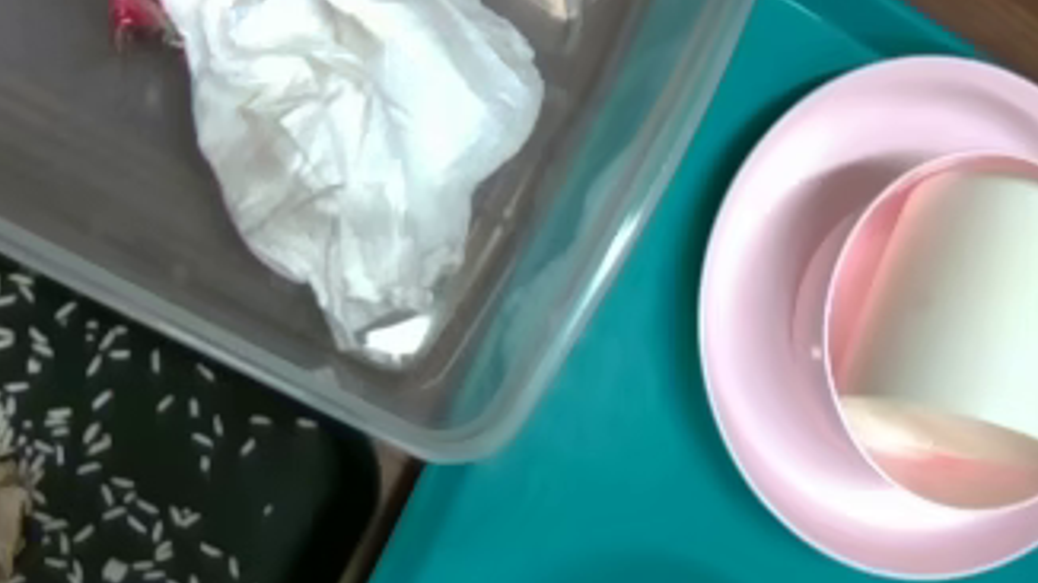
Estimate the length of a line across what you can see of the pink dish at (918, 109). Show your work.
Physical size ≈ 18.8 cm
Edge pixels: (926, 58), (926, 578)
Size in pixels = 578 − 58 = 520 px
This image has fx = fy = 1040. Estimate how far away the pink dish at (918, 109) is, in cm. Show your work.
Distance from the camera = focal length × physical size ÷ size in pixels = 1040 × 18.8 ÷ 520 = 37.6 cm
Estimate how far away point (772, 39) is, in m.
0.37
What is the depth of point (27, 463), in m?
0.31
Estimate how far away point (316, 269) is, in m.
0.30
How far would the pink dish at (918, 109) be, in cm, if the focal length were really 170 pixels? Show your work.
Distance from the camera = focal length × physical size ÷ size in pixels = 170 × 18.8 ÷ 520 = 6.1 cm
